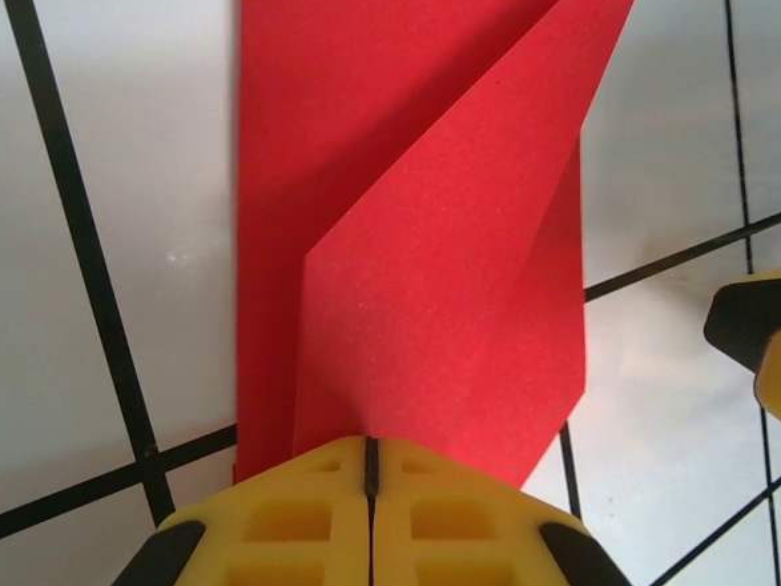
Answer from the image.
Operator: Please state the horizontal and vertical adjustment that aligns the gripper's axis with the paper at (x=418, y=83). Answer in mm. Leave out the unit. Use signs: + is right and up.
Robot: 10, 59
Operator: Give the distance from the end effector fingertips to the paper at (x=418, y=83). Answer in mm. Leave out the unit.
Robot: 76
